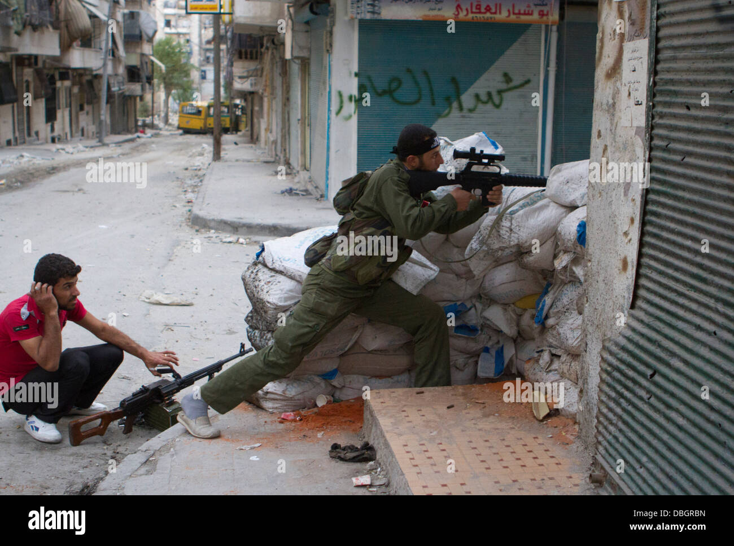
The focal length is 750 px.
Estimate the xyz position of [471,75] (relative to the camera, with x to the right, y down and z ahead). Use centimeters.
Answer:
(149, -284, 1070)

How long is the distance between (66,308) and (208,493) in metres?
1.39

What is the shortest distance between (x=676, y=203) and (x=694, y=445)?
2.52ft

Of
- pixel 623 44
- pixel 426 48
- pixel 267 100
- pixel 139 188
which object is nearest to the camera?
pixel 623 44

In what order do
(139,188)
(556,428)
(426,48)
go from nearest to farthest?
(556,428) → (426,48) → (139,188)

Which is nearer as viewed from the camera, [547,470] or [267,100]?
[547,470]

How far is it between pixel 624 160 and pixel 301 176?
12581 millimetres

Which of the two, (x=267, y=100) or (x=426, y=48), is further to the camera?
(x=267, y=100)

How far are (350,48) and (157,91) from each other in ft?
205

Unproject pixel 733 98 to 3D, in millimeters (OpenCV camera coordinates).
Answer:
(1048, -499, 2137)

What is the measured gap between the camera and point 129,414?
155 inches

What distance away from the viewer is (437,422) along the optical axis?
11.1 feet

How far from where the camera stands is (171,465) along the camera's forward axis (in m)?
3.37

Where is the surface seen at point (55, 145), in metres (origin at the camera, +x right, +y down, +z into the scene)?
(-12.55, -5.14, 30.02)

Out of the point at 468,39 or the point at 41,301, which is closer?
the point at 41,301

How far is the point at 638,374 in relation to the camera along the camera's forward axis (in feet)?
8.46

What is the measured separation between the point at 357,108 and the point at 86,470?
7.76 metres

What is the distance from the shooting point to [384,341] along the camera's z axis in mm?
3973

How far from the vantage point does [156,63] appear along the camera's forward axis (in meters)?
59.7

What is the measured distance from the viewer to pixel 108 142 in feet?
113

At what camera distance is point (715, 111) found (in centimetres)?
222

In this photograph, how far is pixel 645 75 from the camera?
261cm

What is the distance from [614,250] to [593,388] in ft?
1.90
